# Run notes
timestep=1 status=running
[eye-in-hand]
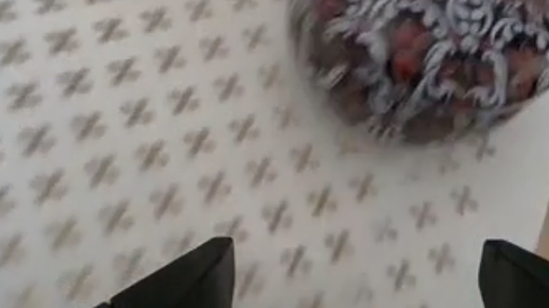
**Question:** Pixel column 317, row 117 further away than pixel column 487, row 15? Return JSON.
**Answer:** {"value": true}

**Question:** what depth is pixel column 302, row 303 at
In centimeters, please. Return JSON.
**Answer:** {"value_cm": 11.9}

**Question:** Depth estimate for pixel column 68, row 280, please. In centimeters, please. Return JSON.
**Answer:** {"value_cm": 11.4}

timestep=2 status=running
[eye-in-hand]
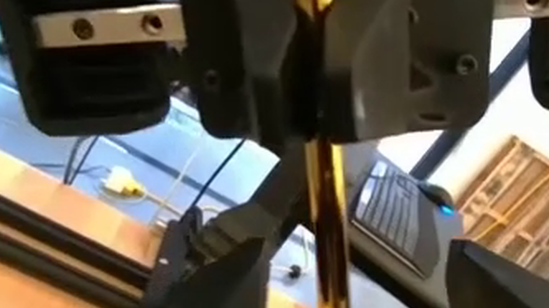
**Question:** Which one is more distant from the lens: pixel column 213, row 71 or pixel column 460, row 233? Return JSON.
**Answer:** {"value": "pixel column 460, row 233"}

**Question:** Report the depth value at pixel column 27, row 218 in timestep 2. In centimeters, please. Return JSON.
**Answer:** {"value_cm": 61.4}

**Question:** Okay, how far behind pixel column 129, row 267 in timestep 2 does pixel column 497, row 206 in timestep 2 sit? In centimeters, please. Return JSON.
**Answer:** {"value_cm": 264.2}

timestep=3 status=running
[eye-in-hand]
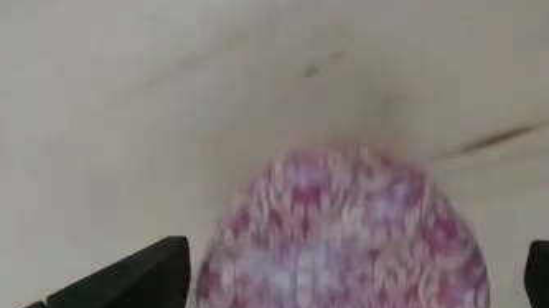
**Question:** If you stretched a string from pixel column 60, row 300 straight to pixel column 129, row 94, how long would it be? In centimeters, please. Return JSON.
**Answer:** {"value_cm": 7.2}

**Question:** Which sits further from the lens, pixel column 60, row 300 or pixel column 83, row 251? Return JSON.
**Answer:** {"value": "pixel column 83, row 251"}

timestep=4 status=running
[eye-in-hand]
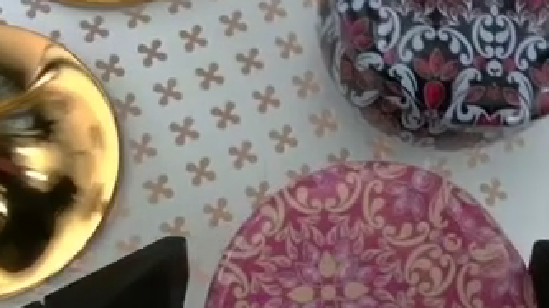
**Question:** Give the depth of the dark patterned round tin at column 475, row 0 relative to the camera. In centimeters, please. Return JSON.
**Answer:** {"value_cm": 10.3}

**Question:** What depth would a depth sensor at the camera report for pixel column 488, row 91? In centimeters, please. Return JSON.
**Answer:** {"value_cm": 10.2}

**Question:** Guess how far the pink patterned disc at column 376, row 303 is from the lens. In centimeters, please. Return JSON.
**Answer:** {"value_cm": 9.2}

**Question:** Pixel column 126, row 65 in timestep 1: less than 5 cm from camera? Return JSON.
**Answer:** {"value": false}

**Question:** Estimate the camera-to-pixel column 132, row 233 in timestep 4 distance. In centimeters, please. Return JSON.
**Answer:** {"value_cm": 13.3}

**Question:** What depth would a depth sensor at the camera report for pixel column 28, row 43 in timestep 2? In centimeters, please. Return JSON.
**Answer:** {"value_cm": 16.1}

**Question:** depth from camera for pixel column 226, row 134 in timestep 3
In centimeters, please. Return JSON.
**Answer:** {"value_cm": 14.0}

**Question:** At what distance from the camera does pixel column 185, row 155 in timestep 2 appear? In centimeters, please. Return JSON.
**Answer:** {"value_cm": 284.7}

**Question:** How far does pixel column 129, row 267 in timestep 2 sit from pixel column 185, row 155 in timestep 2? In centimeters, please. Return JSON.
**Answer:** {"value_cm": 223.2}

